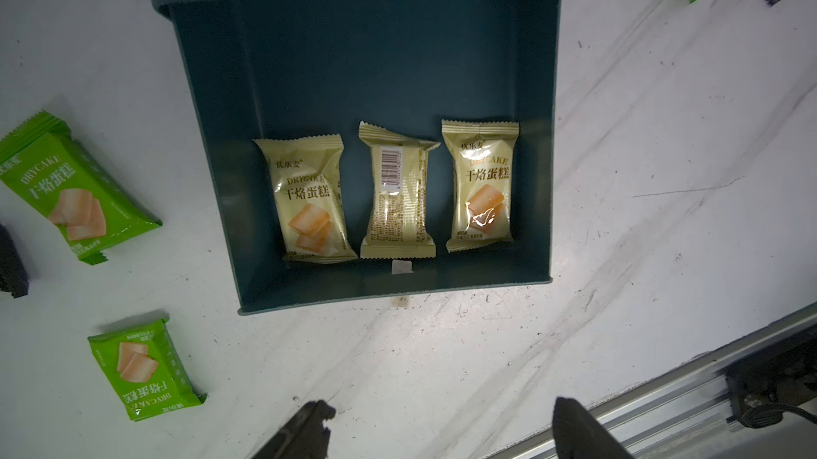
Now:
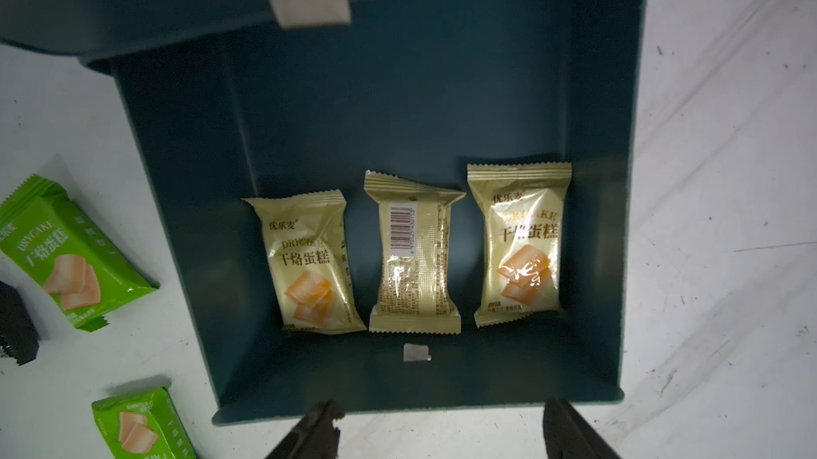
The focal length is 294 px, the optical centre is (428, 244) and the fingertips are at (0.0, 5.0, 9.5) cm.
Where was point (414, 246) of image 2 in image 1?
[400, 182]
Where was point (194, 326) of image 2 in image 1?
[225, 239]
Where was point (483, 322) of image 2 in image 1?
[453, 249]
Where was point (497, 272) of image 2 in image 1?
[464, 206]
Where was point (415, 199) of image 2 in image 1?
[401, 144]
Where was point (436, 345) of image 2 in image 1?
[416, 265]
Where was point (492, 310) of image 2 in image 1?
[460, 238]
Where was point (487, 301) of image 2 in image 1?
[457, 230]
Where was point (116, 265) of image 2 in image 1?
[122, 201]
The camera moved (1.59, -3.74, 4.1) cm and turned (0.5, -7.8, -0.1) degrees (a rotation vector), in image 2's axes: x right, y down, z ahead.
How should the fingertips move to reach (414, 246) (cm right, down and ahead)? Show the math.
Match in image 1: (400, 182)
Lens distortion: small, but non-square pixels can throw off triangulation
Estimated depth: about 16.0 cm
Right of the camera = (x - centre x) * depth / focal length = (414 - 428) * 16.0 / 294 = -0.8 cm
Down from the camera = (y - centre y) * depth / focal length = (246 - 244) * 16.0 / 294 = 0.1 cm
From the fingertips = (right, down, depth) - fingertips = (-0.8, 0.1, 16.0) - (0.0, 5.0, 9.5) = (-0.8, -4.9, 6.5) cm
Is that point where the fingertips would close? no
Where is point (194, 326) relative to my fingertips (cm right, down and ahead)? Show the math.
Match in image 1: (225, 239)
Lens distortion: small
Without the rotation = (225, 239) rotated by (-0.5, 7.8, 0.1) degrees = (279, 242)
Parallax in x = 279 - 194 = 85 px
Pixels from centre = 279 - 428 = -149 px
Depth = (focal length * move right - pixels from centre * move ahead) / parallax = (294 * 1.59 - (-149) * 4.1) / 85 = (467.46 - (-610.9)) / 85 = 1078.36 / 85 = 12.7 cm
Right of the camera: about -10.1 cm
Down from the camera: about 3.3 cm
From the fingertips = (right, down, depth) - fingertips = (-10.1, 3.3, 12.7) - (0.0, 5.0, 9.5) = (-10.1, -1.7, 3.2) cm
Is that point where the fingertips would close? no
